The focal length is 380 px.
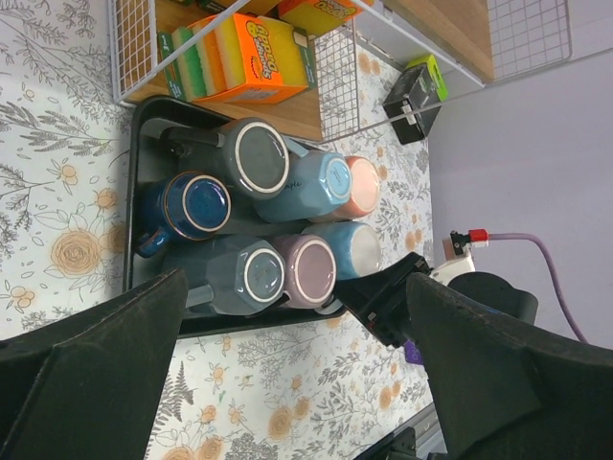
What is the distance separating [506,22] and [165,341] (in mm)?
819

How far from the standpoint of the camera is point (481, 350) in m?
0.089

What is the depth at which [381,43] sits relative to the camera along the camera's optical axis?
0.724m

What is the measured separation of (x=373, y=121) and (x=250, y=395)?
0.510 metres

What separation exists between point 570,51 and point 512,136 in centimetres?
44.9

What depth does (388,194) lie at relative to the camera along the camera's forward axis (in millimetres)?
718

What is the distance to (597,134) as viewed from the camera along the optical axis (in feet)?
2.232

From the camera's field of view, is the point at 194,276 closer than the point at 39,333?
No

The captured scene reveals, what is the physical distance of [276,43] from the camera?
404 millimetres

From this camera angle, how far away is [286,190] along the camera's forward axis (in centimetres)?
42.7

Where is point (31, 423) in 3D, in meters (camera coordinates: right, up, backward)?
(-0.047, -0.033, -0.064)

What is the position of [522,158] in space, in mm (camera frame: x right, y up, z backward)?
(458, 153, -763)

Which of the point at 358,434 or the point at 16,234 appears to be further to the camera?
the point at 358,434

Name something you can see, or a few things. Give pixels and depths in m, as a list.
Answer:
- tray (144, 125): 0.374 m

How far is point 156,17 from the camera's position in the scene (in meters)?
0.378

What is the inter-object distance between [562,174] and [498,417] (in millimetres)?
801

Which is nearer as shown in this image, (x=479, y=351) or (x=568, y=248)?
(x=479, y=351)

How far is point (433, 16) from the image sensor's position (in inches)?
11.50
